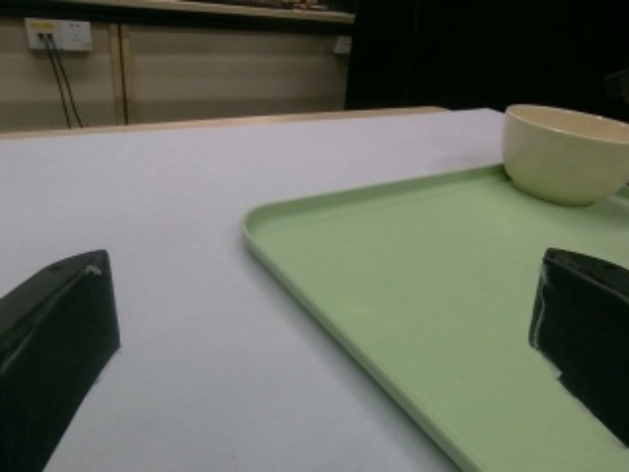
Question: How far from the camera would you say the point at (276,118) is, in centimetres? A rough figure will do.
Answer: 62 cm

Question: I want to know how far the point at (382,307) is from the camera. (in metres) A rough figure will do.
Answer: 0.23 m

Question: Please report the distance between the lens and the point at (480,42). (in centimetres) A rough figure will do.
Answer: 111 cm

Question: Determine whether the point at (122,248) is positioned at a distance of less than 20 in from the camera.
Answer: yes

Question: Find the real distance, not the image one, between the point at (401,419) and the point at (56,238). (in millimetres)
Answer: 221 mm

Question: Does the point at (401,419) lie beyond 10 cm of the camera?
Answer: yes

